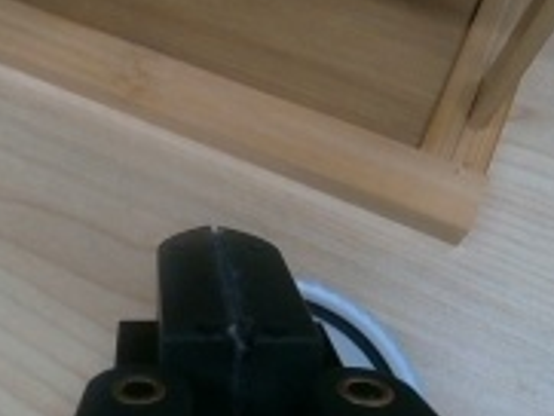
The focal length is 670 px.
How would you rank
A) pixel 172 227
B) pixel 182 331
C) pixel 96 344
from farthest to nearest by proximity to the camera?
1. pixel 172 227
2. pixel 96 344
3. pixel 182 331

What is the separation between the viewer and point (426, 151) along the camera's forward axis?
213 millimetres

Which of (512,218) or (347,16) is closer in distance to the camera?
(512,218)

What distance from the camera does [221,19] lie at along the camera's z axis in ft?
0.77

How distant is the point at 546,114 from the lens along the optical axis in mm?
235

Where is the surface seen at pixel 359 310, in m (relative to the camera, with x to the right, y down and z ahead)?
(0.022, 0.028, 0.188)

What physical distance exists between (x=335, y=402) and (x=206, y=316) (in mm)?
20

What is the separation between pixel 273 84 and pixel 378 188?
0.05m

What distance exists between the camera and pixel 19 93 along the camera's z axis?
8.51 inches

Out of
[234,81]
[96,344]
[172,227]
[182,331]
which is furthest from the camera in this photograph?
[234,81]

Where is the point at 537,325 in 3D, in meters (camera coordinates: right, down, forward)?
(0.070, 0.033, 0.198)

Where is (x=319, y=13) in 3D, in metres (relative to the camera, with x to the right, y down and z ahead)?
(0.013, -0.066, 0.240)

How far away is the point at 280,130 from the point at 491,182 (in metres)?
0.07

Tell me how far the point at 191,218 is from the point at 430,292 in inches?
2.82

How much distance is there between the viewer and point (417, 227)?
0.680 feet

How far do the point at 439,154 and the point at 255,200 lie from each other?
2.19 inches

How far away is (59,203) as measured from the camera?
0.651ft

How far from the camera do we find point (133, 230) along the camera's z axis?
19.7 cm

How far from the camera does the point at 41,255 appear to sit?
0.19 m

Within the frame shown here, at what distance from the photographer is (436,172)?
207mm

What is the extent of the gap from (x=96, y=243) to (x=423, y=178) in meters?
0.10

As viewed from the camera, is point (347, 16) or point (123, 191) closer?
point (123, 191)

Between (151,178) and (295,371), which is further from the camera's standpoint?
(151,178)
